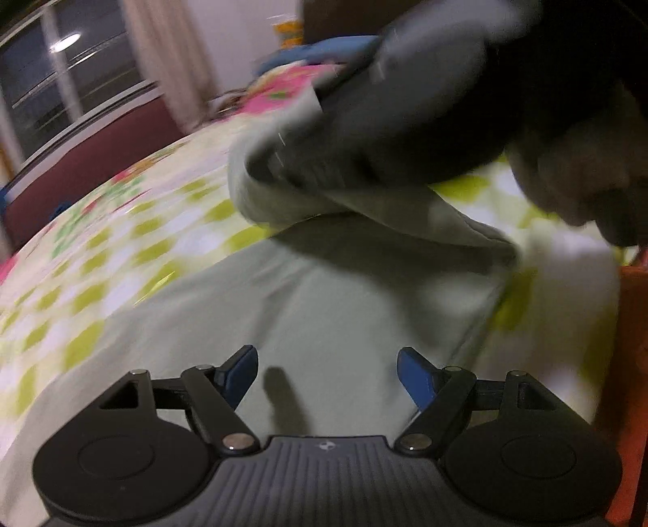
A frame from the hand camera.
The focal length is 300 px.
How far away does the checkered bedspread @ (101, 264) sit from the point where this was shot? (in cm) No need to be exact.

37

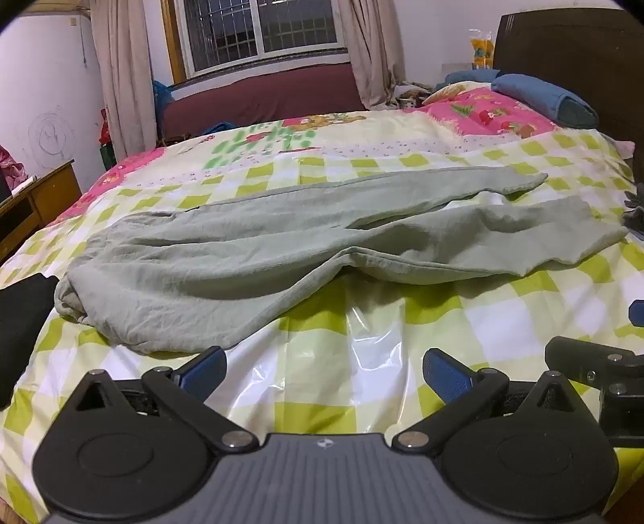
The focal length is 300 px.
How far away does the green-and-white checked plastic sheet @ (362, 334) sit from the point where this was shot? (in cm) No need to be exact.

22

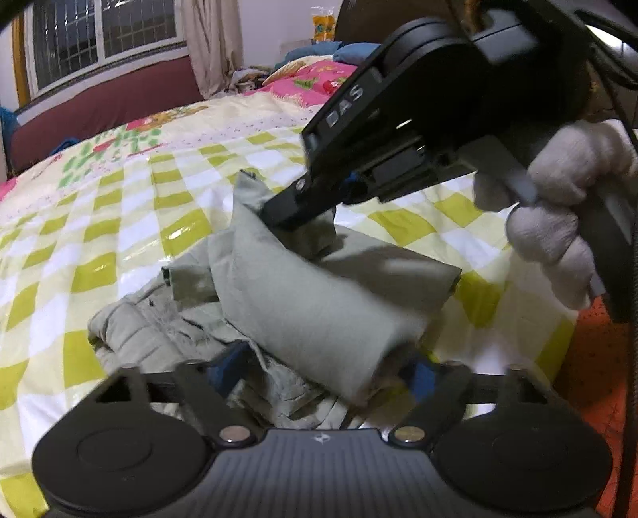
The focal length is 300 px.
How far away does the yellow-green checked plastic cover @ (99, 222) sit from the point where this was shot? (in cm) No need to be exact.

33

